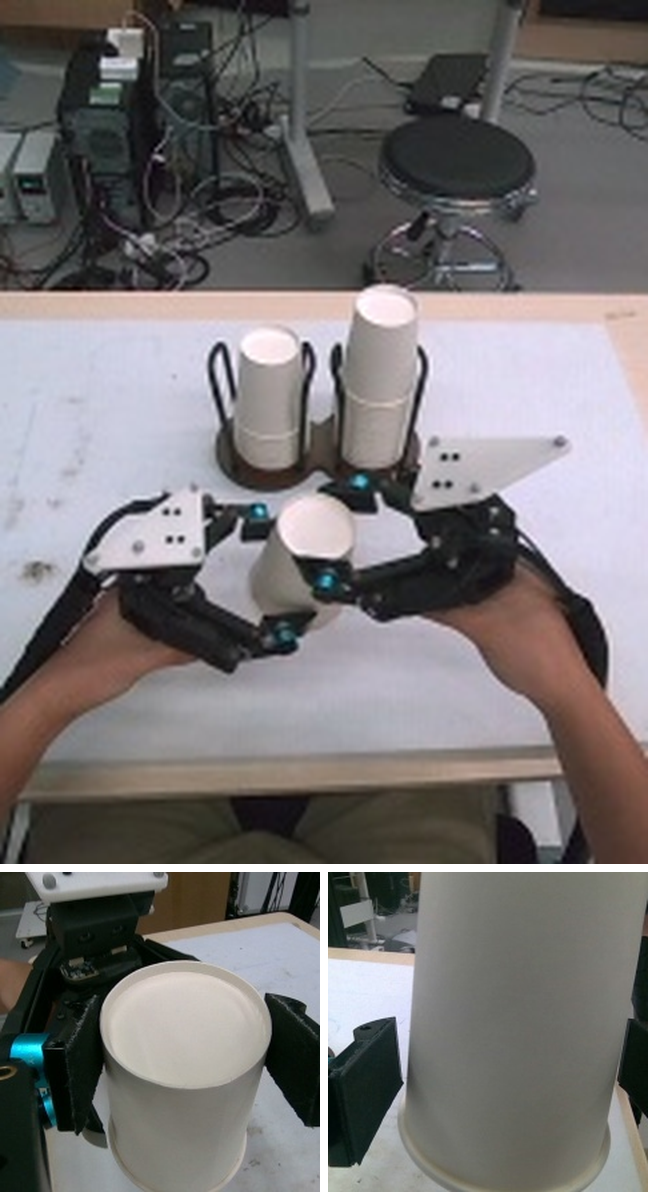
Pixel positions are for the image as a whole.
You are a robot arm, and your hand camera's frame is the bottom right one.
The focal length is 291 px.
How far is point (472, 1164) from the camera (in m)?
0.082
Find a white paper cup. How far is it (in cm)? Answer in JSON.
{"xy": [515, 1025], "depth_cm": 6.9}
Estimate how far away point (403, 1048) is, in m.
0.311
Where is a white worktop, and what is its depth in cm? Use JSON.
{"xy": [361, 992], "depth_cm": 42.0}
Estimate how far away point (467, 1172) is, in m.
0.083
